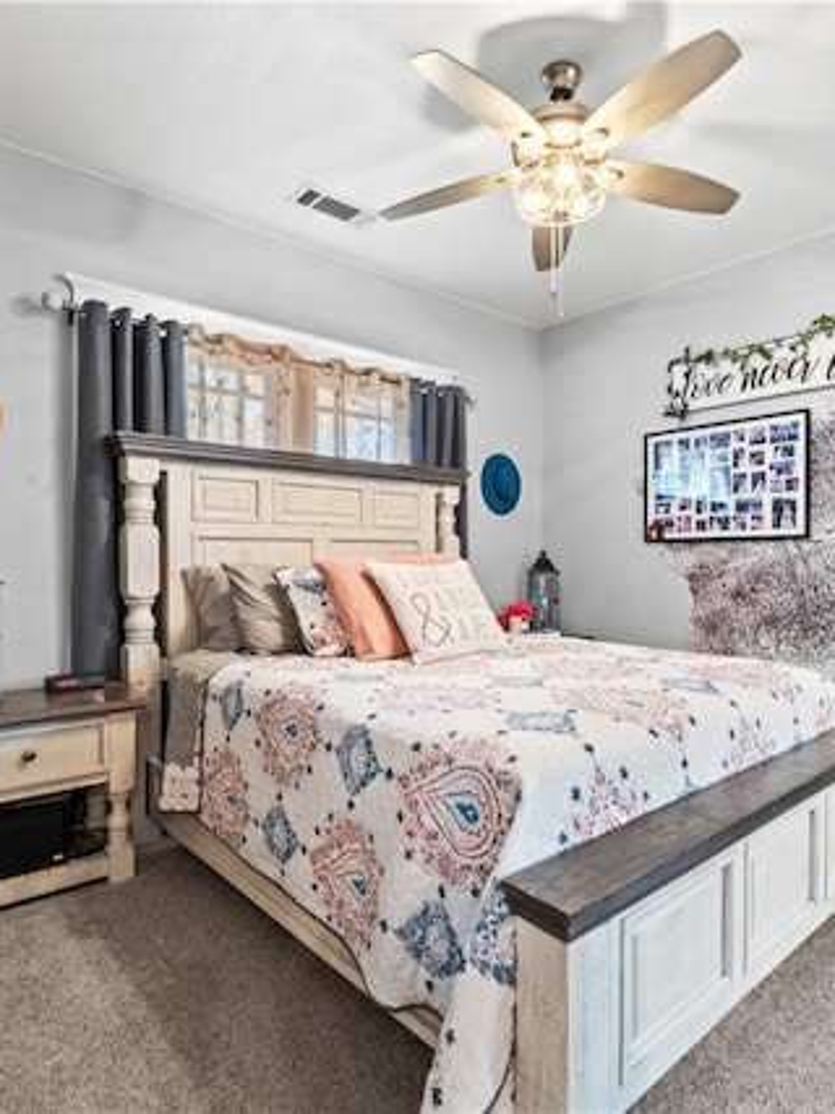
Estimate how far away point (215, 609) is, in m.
2.887
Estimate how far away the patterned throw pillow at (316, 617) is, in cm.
273.6
